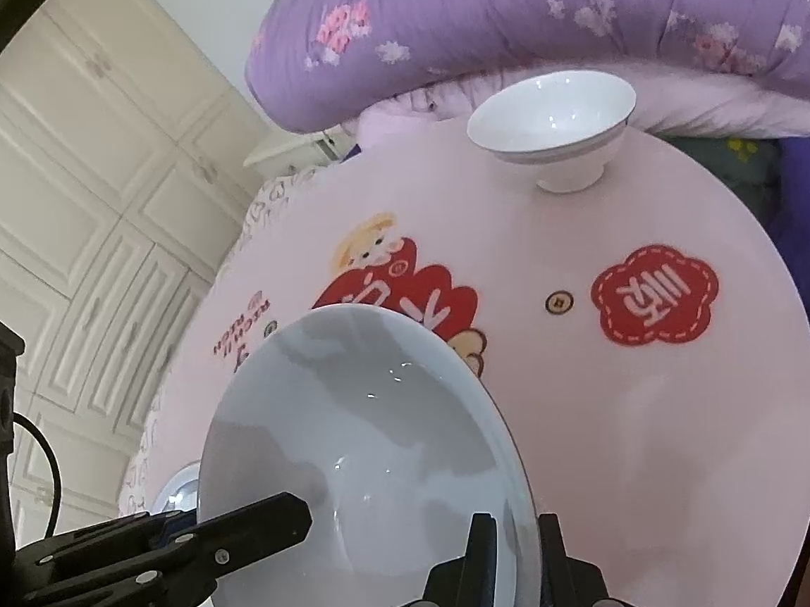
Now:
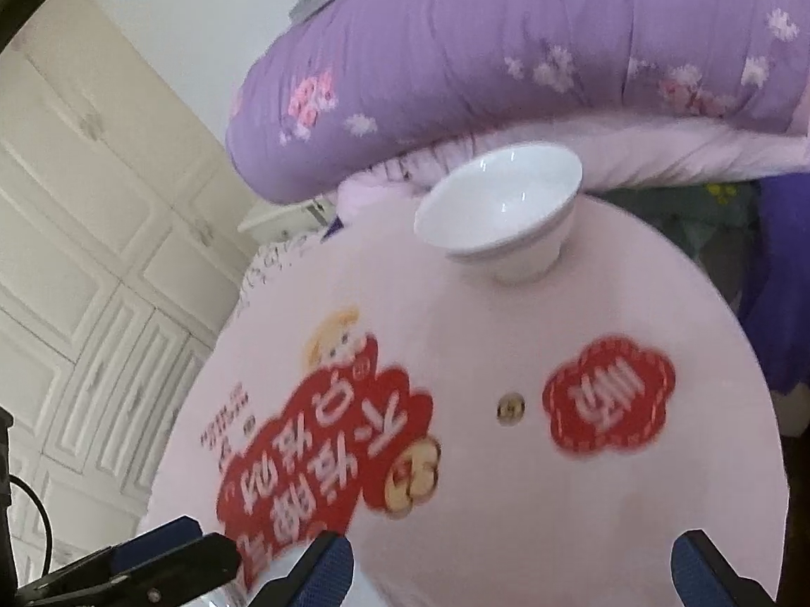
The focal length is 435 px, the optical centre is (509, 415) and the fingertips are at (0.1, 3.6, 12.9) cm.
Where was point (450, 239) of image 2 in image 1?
[504, 144]
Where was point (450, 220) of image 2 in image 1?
[502, 129]
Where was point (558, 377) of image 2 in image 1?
[607, 276]
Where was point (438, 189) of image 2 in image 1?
[487, 104]
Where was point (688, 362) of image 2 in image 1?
[730, 272]
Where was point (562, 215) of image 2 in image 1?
[618, 129]
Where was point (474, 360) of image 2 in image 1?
[520, 259]
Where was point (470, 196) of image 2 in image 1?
[522, 110]
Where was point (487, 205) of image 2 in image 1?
[538, 119]
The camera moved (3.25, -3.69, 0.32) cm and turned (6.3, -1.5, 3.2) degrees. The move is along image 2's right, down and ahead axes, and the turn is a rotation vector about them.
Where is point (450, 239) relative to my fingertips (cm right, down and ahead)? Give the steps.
In image 1: (504, 144)
Lens distortion: large, but it has little effect on this depth
Without the rotation = (504, 144) rotated by (-6.3, 1.5, -3.2) degrees = (502, 207)
Disparity in x = 502 − 450 = 52 px
Pixels from centre = 502 − 509 = -7 px
Depth = (focal length × move right − pixels from centre × move ahead) ÷ disparity = (435 × 3.25 − (-7) × 0.32) ÷ 52 = (1413.75 − (-2.24)) ÷ 52 = 1415.99 ÷ 52 = 27.2 cm
Right of the camera ≈ -3.9 cm
Down from the camera ≈ -11.7 cm
From the fingertips = (right, down, depth) − fingertips = (-3.9, -11.7, 27.2) − (0.1, 3.6, 12.9) = (-4.0, -15.3, 14.3) cm
Between the fingers? no
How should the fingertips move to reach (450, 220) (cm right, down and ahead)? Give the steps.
In image 1: (502, 129)
Lens distortion: large, but it has little effect on this depth
Without the rotation = (502, 129) rotated by (-6.3, 1.5, -3.2) degrees = (500, 194)
Disparity in x = 500 − 450 = 50 px
Pixels from centre = 500 − 509 = -9 px
Depth = (focal length × move right − pixels from centre × move ahead) ÷ disparity = (435 × 3.25 − (-9) × 0.32) ÷ 50 = (1413.75 − (-2.88)) ÷ 50 = 1416.63 ÷ 50 = 28.3 cm
Right of the camera ≈ -4.2 cm
Down from the camera ≈ -13.7 cm
From the fingertips = (right, down, depth) − fingertips = (-4.2, -13.7, 28.3) − (0.1, 3.6, 12.9) = (-4.3, -17.3, 15.4) cm
Between the fingers? no
